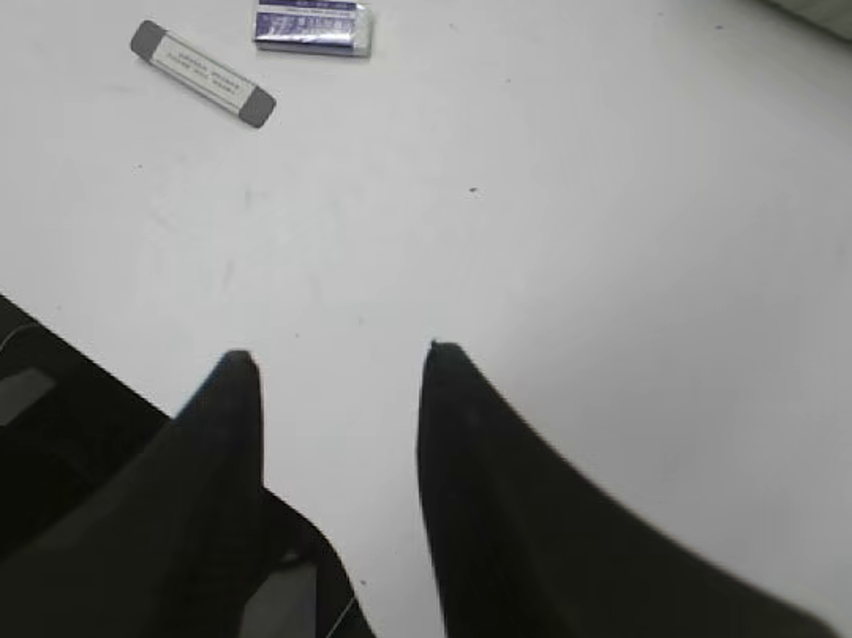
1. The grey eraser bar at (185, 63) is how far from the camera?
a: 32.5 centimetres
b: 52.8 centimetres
a: 32.5 centimetres
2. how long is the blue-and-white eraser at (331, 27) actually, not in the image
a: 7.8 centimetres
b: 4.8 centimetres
b: 4.8 centimetres
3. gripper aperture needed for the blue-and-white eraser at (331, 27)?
2.1 centimetres
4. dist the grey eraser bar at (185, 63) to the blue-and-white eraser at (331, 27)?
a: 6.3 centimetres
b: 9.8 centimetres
a: 6.3 centimetres
